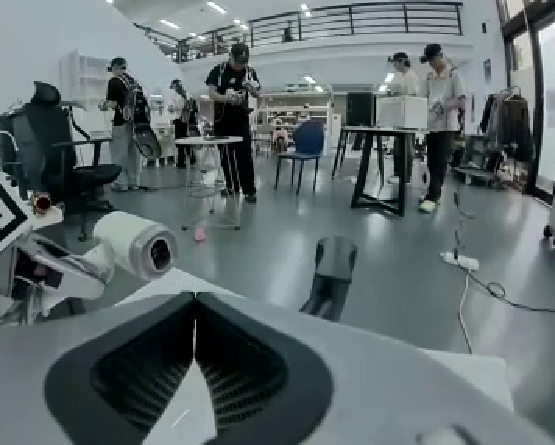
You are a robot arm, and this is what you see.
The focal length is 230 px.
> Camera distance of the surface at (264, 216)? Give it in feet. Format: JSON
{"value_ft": 6.5}
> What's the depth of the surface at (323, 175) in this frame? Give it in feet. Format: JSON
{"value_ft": 11.4}
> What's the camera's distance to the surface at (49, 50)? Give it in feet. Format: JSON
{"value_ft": 4.7}
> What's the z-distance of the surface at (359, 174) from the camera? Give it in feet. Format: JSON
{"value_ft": 7.4}
